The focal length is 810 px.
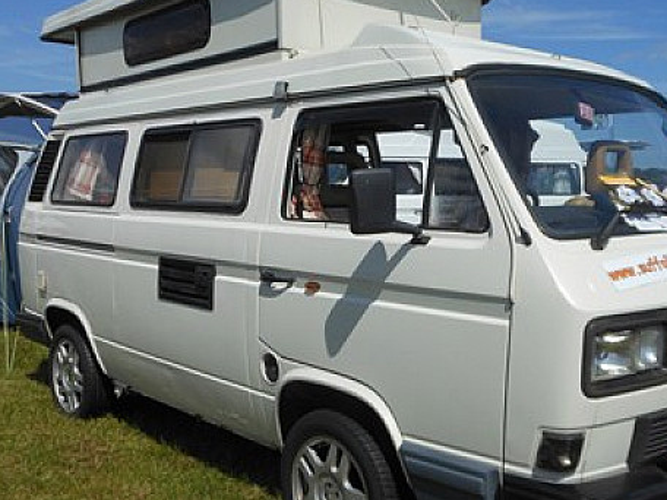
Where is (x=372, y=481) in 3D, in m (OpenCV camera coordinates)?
(0.17, 1.01, 3.50)

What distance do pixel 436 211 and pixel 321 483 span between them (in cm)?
145

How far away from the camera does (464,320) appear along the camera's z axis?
3132 mm

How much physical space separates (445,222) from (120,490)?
2821 millimetres

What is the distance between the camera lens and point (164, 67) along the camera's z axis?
210 inches

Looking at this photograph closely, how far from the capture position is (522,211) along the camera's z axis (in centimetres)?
303

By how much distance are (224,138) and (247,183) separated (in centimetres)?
39

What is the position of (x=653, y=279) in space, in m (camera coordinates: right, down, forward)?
(1.21, 0.11, 3.00)

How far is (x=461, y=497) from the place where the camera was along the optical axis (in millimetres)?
3134

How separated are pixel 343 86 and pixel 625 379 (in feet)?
5.93

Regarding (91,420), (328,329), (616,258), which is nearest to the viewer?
(616,258)

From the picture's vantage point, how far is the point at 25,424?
20.2 ft

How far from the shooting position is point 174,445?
563cm

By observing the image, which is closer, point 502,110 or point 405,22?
point 502,110

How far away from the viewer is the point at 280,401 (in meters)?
4.06

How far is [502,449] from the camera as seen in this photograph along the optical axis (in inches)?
118

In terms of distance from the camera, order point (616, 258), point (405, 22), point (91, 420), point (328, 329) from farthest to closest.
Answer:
point (91, 420) → point (405, 22) → point (328, 329) → point (616, 258)

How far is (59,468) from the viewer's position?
5251 mm

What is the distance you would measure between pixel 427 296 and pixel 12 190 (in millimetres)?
7729

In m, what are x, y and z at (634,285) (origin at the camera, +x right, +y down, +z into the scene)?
(1.11, 0.13, 2.93)

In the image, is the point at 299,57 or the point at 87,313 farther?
the point at 87,313

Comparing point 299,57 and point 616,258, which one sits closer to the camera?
point 616,258

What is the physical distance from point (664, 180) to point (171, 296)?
279 cm
